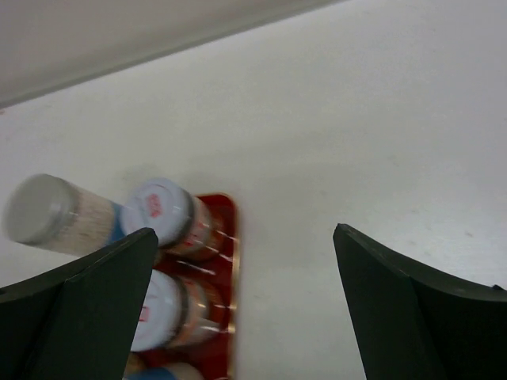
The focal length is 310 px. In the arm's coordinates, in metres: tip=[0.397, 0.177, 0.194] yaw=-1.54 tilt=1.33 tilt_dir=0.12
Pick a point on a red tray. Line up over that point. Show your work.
Red tray: pixel (211, 356)
Where the gripper would land: (316, 286)
Offset right in the image ≈ -0.107 m
Offset up in the image ≈ -0.061 m
Image right, in the arm's axes = (cos(yaw), sin(yaw)) = (cos(-1.54), sin(-1.54)) = (0.031, -1.000)
Image up, in the arm's axes = (-sin(yaw), cos(yaw)) = (1.000, 0.031)
Move = offset right × image right + offset up × image up = -0.107 × (0.031, -1.000) + (-0.061) × (1.000, 0.031) = (-0.064, 0.105) m
New position = tip + move = (0.397, 0.177) + (-0.064, 0.105) = (0.333, 0.282) m
Distance to move = √((-0.064)² + 0.105²) = 0.123 m
Lined up before the move (within 0.02 m)? 0.123 ≥ 0.02, so no
